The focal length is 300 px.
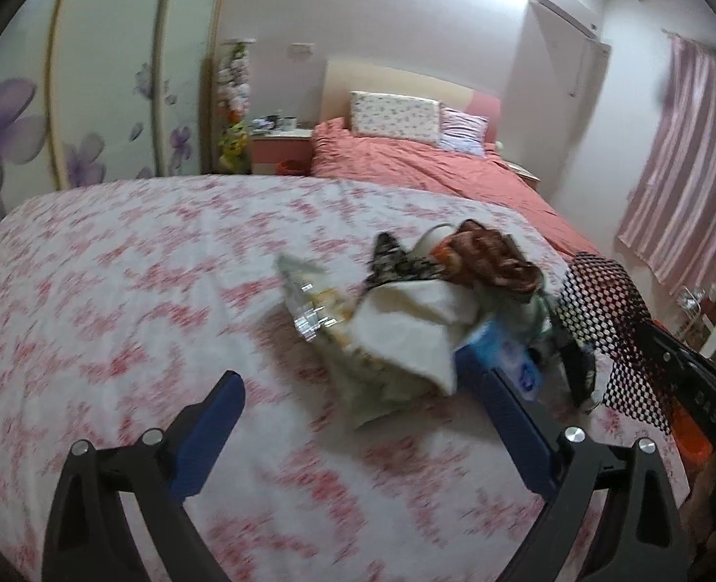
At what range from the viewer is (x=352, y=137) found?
182.5cm

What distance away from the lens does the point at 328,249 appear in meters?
0.317

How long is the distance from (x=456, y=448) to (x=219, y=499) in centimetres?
15.0

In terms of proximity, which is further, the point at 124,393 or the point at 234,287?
the point at 234,287

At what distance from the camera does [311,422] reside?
172 mm

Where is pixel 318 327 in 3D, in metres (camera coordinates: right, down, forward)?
(-0.027, 0.025, 0.204)

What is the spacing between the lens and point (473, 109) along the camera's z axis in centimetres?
203.3

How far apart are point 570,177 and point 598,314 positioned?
3.352m

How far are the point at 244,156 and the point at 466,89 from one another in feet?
6.099

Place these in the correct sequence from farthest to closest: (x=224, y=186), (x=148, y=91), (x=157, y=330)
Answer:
(x=148, y=91) → (x=224, y=186) → (x=157, y=330)

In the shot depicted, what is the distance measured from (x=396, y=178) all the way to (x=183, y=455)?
1360 millimetres

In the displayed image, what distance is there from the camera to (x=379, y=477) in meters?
0.150

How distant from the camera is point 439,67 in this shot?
1.841 meters

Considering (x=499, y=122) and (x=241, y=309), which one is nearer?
(x=241, y=309)

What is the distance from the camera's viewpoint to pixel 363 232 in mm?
354

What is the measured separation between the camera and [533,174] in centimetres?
256.5

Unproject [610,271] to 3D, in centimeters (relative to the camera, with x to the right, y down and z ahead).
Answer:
(19.8, -1.6, 17.2)

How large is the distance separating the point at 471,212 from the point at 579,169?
3.073 metres

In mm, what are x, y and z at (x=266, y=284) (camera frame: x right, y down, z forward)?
(-82, -6, 260)

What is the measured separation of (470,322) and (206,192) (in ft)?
1.305

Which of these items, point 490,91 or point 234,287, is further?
point 490,91

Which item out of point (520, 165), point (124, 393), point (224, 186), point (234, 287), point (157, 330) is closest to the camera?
point (124, 393)

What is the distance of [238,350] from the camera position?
203 millimetres
